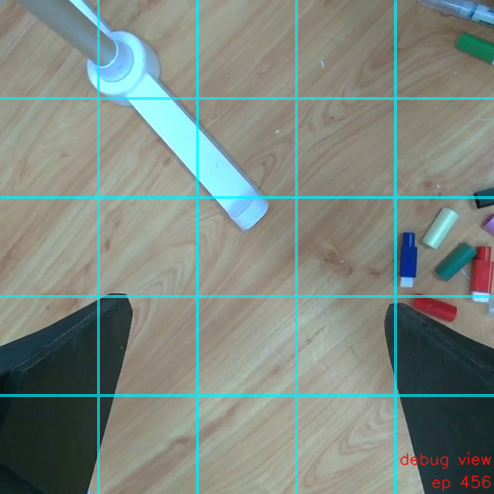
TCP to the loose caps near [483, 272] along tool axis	11.4 cm
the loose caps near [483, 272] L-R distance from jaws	16.1 cm to the right
